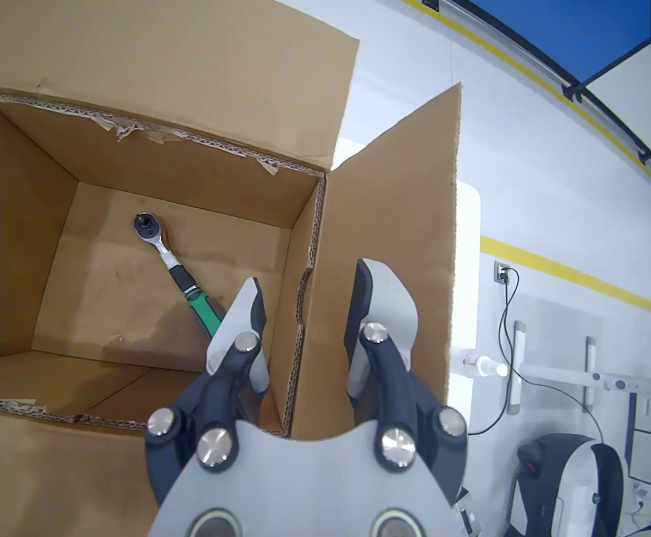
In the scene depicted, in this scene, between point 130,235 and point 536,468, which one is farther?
point 536,468

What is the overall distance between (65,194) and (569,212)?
2509 mm

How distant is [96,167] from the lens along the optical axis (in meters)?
0.271

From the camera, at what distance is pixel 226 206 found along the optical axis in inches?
13.11

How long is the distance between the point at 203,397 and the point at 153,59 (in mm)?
260

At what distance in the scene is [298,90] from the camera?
0.213 meters

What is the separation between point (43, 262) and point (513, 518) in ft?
5.971

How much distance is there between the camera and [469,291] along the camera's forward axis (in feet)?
1.486

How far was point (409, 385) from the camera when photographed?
7.3 cm

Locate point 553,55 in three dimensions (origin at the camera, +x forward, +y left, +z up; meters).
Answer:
(1.629, -1.835, 1.675)

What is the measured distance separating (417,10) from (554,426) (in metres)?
2.638

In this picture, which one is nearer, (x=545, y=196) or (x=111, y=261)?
(x=111, y=261)

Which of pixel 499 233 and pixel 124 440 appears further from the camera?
pixel 499 233

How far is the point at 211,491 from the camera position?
0.050 m

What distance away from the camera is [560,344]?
133.6cm

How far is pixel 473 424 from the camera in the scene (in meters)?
1.074

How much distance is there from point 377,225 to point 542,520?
5.103ft

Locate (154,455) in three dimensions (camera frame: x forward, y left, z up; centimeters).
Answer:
(6.0, 4.1, -4.7)

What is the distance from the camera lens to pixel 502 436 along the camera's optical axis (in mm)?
1106

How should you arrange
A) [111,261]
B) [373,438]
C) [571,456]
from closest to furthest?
1. [373,438]
2. [111,261]
3. [571,456]

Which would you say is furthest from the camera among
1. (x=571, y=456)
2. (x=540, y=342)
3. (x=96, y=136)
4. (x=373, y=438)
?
(x=540, y=342)

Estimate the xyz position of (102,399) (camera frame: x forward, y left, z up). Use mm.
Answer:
(203, 183, -110)

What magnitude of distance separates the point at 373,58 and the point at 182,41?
5.045ft
